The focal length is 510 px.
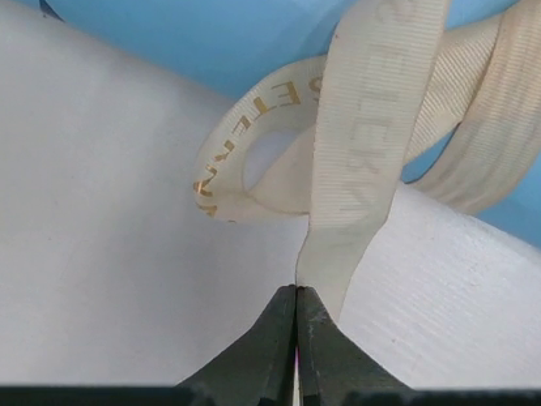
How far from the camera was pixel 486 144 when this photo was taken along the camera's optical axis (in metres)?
0.144

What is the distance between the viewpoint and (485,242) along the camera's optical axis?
19.6 centimetres

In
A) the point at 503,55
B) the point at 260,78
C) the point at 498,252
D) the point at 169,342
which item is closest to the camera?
the point at 503,55

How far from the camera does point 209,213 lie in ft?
0.500

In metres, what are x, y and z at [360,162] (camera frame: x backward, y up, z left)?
(-0.130, 0.010, -0.023)

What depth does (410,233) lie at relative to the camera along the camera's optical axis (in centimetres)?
19.9

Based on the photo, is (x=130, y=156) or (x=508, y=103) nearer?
(x=508, y=103)

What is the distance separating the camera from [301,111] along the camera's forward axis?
153 millimetres

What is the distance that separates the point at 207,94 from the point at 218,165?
0.186ft

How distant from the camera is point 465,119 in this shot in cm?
14.0

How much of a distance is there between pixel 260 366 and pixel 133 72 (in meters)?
0.149

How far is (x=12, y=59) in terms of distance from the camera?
20.7cm

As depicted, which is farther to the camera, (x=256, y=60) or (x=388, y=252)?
(x=388, y=252)

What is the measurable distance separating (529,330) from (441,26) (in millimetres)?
139

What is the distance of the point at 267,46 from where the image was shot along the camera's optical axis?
14.4 cm

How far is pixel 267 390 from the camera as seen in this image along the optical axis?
73 millimetres

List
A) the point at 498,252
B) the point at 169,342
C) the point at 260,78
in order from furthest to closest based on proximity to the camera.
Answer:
the point at 169,342 > the point at 498,252 > the point at 260,78

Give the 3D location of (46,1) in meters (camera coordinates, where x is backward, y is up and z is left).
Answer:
(-0.164, 0.061, 0.068)

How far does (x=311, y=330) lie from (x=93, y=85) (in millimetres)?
147

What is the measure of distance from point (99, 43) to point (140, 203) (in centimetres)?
6.2

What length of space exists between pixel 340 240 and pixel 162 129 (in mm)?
97

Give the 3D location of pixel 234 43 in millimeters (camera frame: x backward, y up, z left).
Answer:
(-147, 44, 10)

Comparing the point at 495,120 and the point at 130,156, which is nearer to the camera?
the point at 495,120
